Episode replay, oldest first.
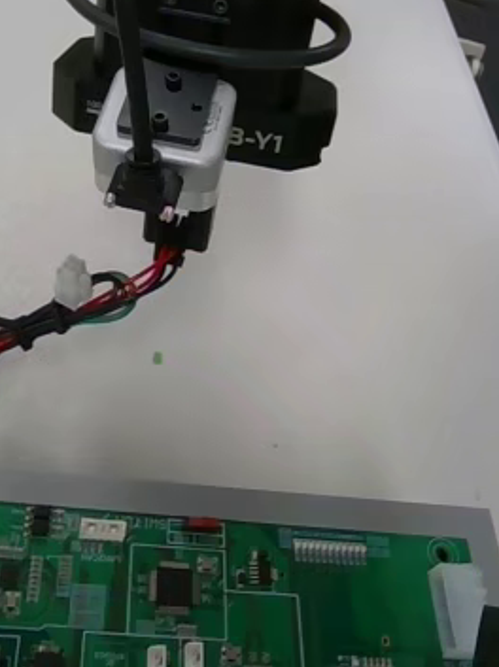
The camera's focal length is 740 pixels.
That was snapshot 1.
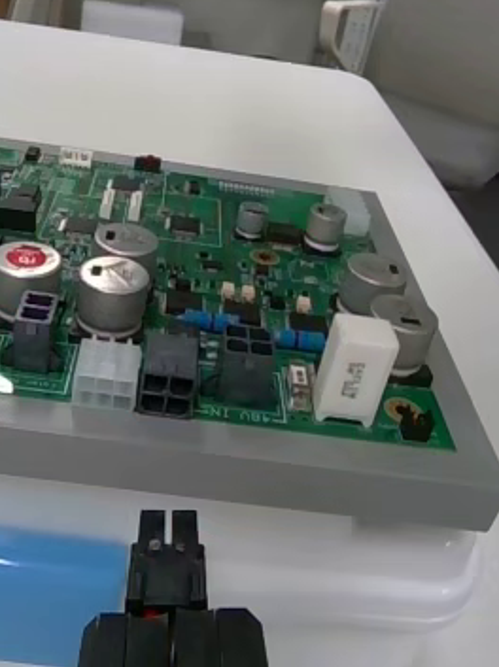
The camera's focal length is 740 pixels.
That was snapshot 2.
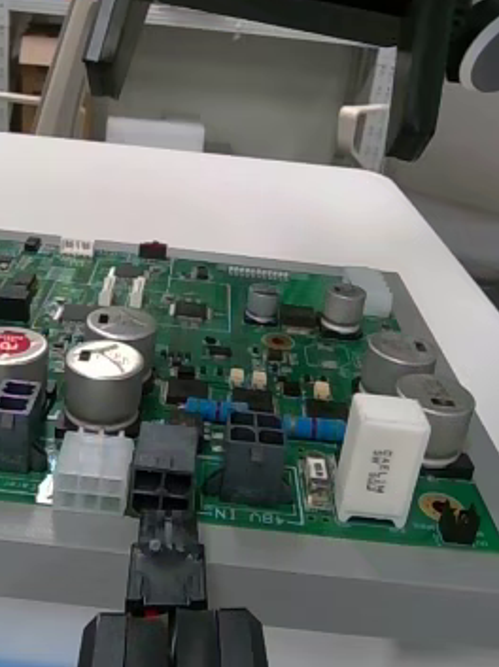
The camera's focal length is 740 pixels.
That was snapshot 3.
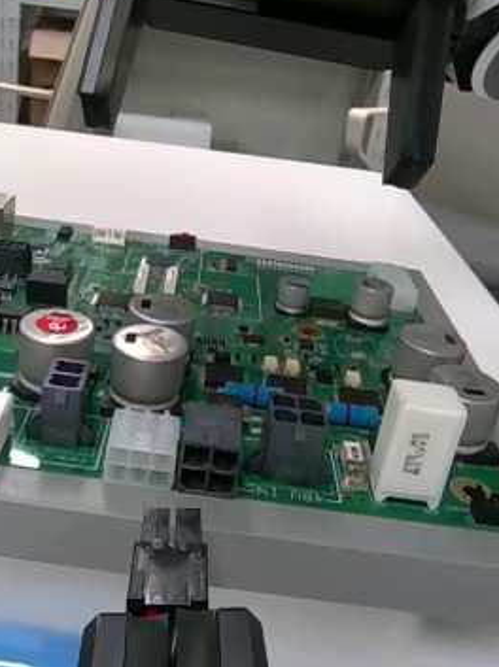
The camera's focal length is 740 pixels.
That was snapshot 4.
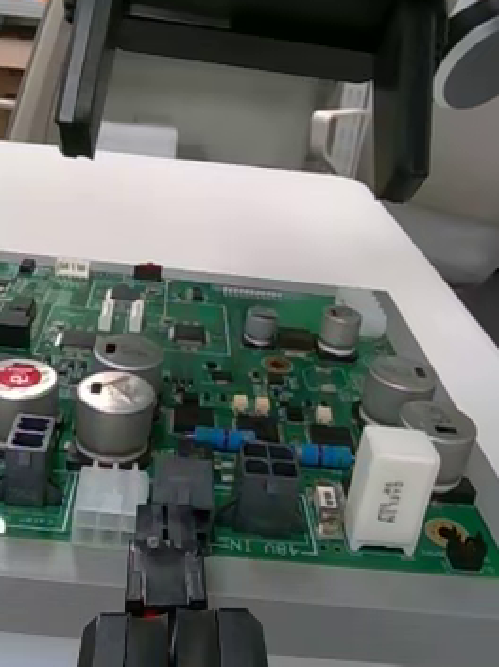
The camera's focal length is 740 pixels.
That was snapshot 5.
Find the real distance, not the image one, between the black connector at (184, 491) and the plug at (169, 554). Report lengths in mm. 27 mm
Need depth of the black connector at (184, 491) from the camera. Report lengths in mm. 147 mm
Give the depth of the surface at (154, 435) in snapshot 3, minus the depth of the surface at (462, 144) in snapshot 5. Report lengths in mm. -1773 mm
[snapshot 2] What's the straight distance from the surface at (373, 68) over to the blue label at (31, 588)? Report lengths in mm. 2062 mm
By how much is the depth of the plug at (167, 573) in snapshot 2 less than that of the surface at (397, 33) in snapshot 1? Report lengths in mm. 576 mm
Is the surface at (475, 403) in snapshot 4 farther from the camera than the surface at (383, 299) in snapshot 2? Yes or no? no
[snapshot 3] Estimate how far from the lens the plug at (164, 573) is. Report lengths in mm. 121 mm
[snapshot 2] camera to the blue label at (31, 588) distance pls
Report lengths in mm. 191 mm
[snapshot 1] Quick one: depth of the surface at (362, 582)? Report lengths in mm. 212 mm
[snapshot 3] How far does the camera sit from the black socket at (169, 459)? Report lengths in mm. 142 mm
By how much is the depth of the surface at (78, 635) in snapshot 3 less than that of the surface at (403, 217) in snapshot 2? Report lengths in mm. 525 mm
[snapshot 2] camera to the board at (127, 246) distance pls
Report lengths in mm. 197 mm
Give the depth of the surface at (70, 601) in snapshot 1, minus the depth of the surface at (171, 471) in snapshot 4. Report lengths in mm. 39 mm
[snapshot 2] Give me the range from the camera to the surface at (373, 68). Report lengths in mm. 2049 mm
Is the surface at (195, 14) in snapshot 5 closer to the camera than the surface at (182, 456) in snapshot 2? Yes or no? no
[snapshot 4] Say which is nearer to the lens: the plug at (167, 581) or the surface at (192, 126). the plug at (167, 581)
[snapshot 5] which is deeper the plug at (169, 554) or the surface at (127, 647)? the plug at (169, 554)
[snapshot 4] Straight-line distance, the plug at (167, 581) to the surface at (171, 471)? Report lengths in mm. 38 mm
